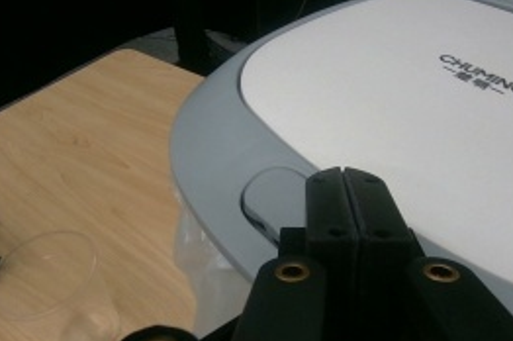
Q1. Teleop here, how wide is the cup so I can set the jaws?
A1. about 9.8cm

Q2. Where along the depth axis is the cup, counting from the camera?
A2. about 33.0cm

